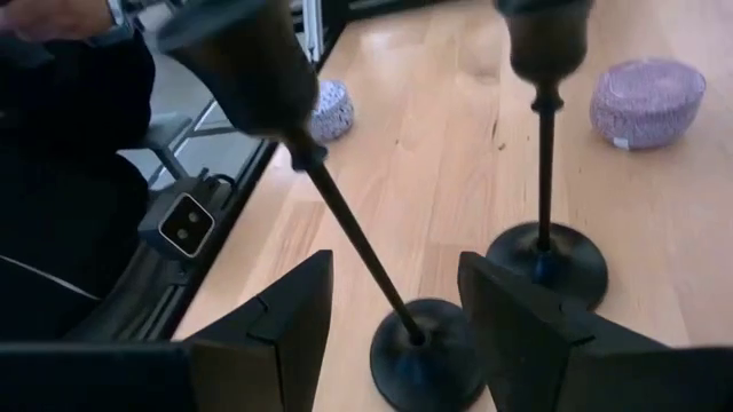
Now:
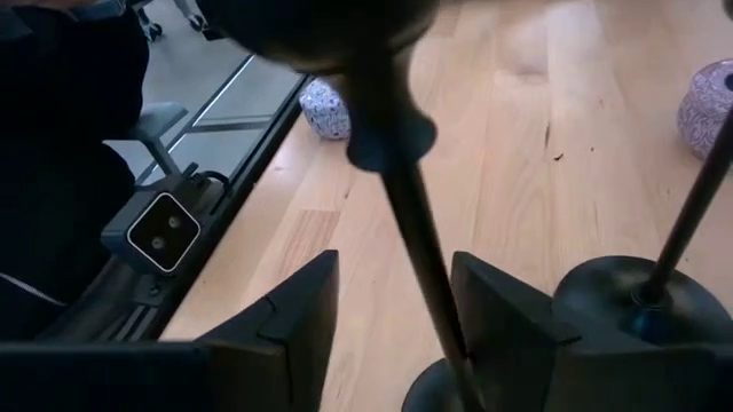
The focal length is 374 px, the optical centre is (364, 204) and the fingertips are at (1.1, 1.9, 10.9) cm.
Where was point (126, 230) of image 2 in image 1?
[157, 225]
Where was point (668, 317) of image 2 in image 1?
[555, 259]
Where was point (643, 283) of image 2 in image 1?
[537, 237]
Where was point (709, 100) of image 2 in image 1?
[603, 96]
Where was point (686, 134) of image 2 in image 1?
[594, 124]
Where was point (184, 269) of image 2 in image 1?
[204, 254]
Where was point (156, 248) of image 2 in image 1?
[181, 238]
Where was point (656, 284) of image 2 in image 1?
[542, 236]
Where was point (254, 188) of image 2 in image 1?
[257, 185]
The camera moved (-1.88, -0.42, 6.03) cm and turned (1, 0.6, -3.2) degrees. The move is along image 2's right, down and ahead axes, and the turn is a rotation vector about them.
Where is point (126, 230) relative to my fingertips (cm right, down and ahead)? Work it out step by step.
Match in image 1: (157, 225)
Lens distortion: small
With the camera's turn undone = (157, 225) rotated by (-1, -0.6, 3.2) degrees = (151, 220)
Parallax in x = 151 − 126 = 25 px
Pixels from centre = 151 − 364 = -213 px
Depth = (focal length × move right − pixels from centre × move ahead) ÷ parallax = (374 × (-1.88) − (-213) × 6.03) ÷ 25 = (-703.12 − (-1284.39)) ÷ 25 = 581.27 ÷ 25 = 23.3 cm
Right of the camera ≈ -15.0 cm
Down from the camera ≈ 1.7 cm
From the fingertips = (right, down, depth) − fingertips = (-15.0, 1.7, 23.3) − (1.1, 1.9, 10.9) = (-16.1, -0.2, 12.4) cm
Between the fingers? no
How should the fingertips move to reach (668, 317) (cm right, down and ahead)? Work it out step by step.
Match in image 1: (555, 259)
Lens distortion: small
With the camera's turn undone = (555, 259) rotated by (-1, -0.6, 3.2) degrees = (547, 276)
Parallax in x = 547 − 668 = -121 px
Pixels from centre = 547 − 364 = 183 px
Depth = (focal length × move right − pixels from centre × move ahead) ÷ parallax = (374 × (-1.88) − 183 × 6.03) ÷ (-121) = (-703.12 − 1103.49) ÷ (-121) = -1806.61 ÷ (-121) = 14.9 cm
Right of the camera ≈ 12.3 cm
Down from the camera ≈ 4.6 cm
From the fingertips = (right, down, depth) − fingertips = (12.3, 4.6, 14.9) − (1.1, 1.9, 10.9) = (11.2, 2.7, 4.0) cm
Between the fingers? no
